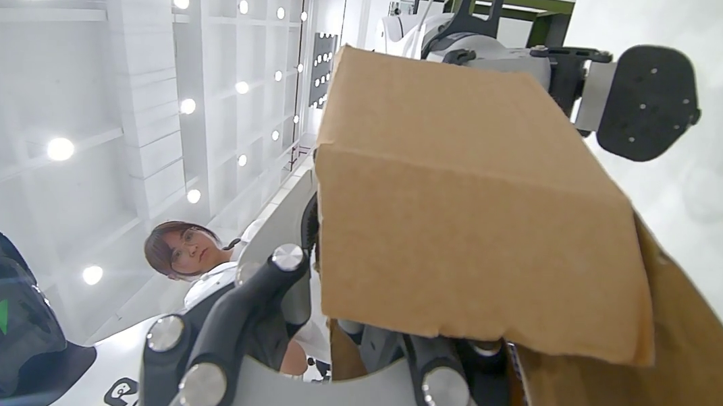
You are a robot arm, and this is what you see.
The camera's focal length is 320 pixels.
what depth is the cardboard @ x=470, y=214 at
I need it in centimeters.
6.8 cm

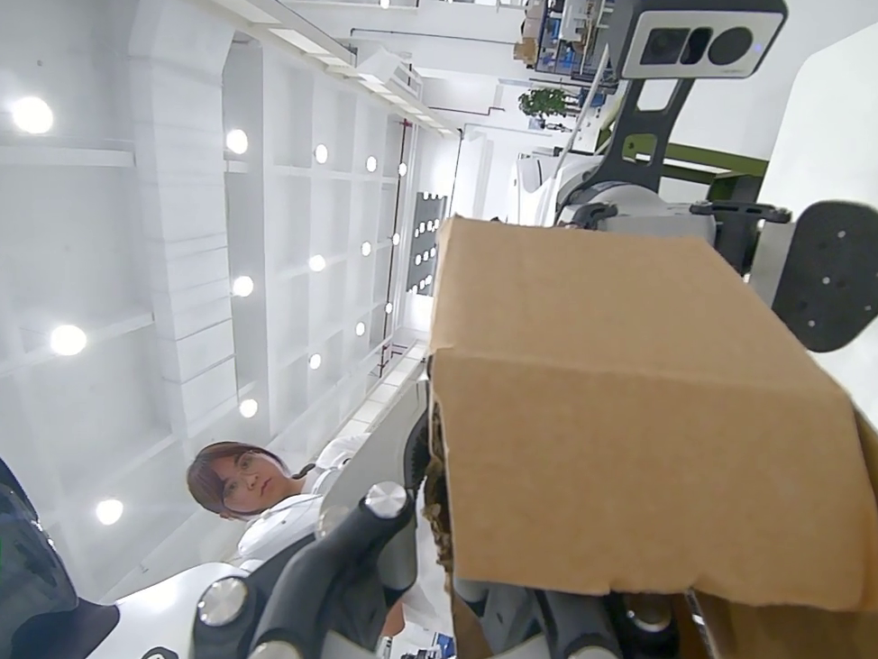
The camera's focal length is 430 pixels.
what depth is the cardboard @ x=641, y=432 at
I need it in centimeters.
6.9 cm

